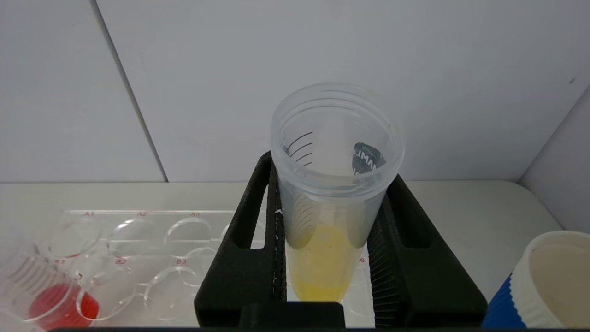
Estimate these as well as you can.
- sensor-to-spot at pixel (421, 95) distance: 26.7 cm
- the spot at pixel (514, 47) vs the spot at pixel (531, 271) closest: the spot at pixel (531, 271)
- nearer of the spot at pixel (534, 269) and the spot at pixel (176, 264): the spot at pixel (534, 269)
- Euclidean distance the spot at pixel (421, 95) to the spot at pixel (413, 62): 3.4 cm
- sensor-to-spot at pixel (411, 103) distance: 27.2 cm
